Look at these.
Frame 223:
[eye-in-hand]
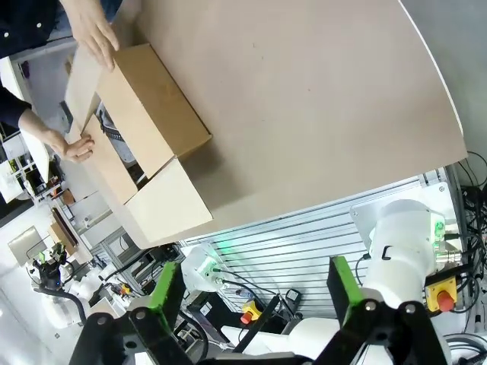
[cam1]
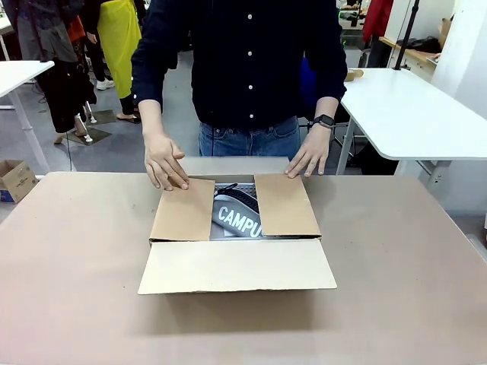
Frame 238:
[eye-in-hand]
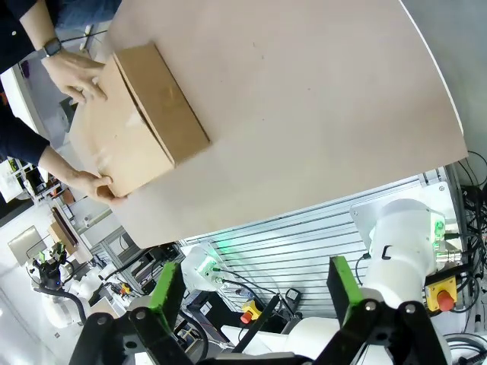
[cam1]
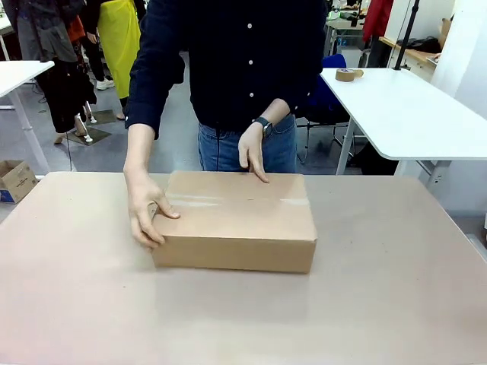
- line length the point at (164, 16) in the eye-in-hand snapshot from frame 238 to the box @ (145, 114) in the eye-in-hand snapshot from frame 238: 8.0 inches
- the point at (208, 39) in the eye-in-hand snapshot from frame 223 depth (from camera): 16.9 inches
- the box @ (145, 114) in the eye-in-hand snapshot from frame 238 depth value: 18.0 inches
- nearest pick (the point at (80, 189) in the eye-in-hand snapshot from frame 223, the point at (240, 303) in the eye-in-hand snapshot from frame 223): the point at (240, 303) in the eye-in-hand snapshot from frame 223
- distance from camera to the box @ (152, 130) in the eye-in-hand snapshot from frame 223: 18.2 inches
